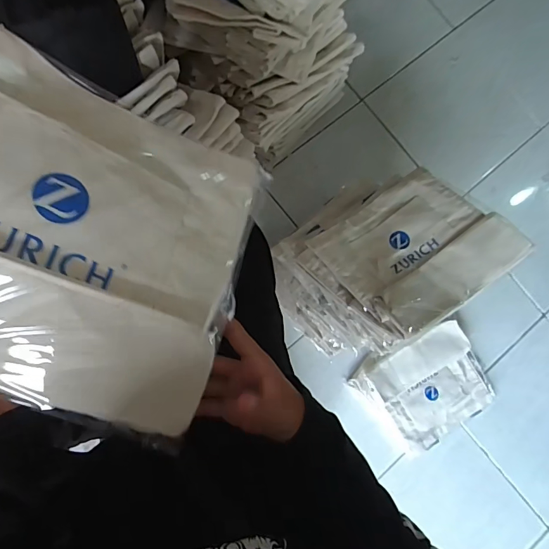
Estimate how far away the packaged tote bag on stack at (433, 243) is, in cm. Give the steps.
Edge pixels: (363, 311), (496, 213)
True span ≈ 30.4 cm
Apparent span = √((496 − 363)² + (311 − 213)²) = 165 px
Focal length ≈ 410 px
Depth = focal length × true span ÷ apparent span = 410 × 30.4 ÷ 165 = 75.5 cm
